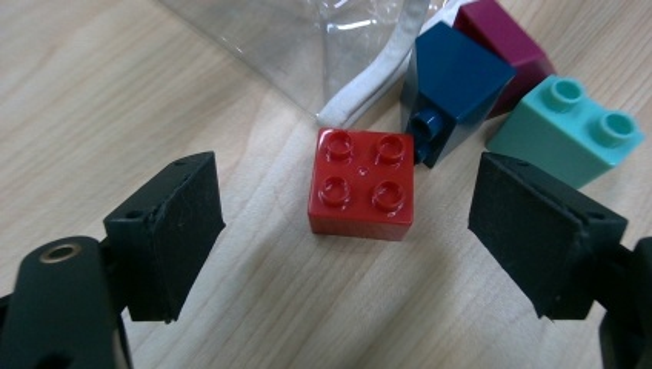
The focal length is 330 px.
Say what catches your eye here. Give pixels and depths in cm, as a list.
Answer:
- dark blue brick (454, 88): 10.2 cm
- teal two-stud brick (569, 131): 9.7 cm
- red four-stud brick (359, 185): 10.2 cm
- maroon brick (503, 46): 10.8 cm

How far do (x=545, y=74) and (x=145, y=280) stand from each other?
0.135 m

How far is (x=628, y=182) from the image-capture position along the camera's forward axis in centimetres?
12.1

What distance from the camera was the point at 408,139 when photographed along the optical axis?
0.107m

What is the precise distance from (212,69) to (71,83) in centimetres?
6.5

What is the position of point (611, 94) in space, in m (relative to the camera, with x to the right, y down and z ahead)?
(0.118, -0.037, 0.137)

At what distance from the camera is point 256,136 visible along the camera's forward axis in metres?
0.135

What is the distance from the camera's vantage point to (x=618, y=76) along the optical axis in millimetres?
141

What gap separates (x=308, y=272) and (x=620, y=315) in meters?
0.079

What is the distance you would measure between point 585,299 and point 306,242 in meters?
0.077

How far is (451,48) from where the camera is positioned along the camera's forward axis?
0.356 ft

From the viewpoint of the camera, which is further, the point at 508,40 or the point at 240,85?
the point at 240,85

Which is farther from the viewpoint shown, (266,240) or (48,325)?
(266,240)

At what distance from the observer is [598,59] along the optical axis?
5.71 inches

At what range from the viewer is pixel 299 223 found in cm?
11.9

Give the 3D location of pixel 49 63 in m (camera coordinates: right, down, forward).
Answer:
(-0.130, -0.057, 0.156)

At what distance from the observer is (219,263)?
11.4 cm

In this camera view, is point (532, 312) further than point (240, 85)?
No
